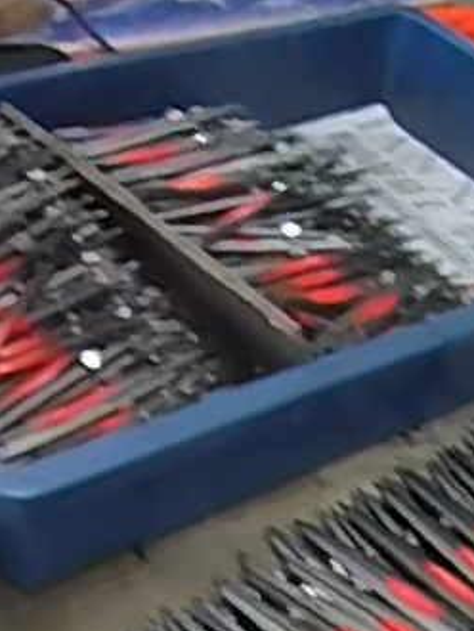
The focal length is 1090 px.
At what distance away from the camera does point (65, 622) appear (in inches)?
16.44

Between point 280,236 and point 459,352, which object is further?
point 280,236

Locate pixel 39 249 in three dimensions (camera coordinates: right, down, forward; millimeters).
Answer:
(-89, -29, 493)

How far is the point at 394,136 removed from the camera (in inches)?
29.30

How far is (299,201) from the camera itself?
1.801 feet

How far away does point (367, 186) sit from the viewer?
1.863 ft

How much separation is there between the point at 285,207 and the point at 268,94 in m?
0.183

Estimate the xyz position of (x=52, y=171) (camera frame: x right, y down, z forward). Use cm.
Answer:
(-8.6, -6.7, 51.4)

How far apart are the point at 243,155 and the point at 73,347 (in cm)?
15.7

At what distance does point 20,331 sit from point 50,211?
0.059 metres

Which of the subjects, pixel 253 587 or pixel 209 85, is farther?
pixel 209 85

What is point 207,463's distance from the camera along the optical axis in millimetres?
413

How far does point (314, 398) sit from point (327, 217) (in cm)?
15.1

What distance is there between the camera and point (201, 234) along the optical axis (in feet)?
1.768

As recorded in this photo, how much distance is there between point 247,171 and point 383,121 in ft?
0.695

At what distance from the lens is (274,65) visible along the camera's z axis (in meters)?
0.689

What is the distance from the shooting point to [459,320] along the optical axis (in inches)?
18.44

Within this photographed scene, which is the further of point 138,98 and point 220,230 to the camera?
point 138,98

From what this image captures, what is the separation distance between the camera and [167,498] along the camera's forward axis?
1.378ft

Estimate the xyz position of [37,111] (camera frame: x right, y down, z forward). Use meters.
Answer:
(-0.109, -0.111, 0.605)

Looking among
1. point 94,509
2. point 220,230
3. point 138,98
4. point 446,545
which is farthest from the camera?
point 138,98

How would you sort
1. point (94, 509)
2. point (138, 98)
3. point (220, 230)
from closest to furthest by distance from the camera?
1. point (94, 509)
2. point (220, 230)
3. point (138, 98)

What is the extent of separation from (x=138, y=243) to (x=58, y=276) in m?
0.042
